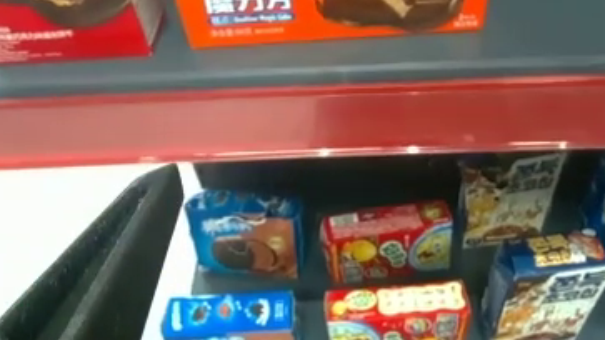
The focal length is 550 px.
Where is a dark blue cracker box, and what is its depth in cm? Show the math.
Location: (225, 330)
Endpoints: (164, 337), (294, 329)
Size in pixels = sqrt((294 - 164)^2 + (337 - 329)^2) = 130 px
Physical size: about 12.6 cm
Distance = focal length * physical size / size in pixels = 550 * 12.6 / 130 = 53.3 cm
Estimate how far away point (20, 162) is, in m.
0.30
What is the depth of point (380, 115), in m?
0.29
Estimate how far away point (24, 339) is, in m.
0.08
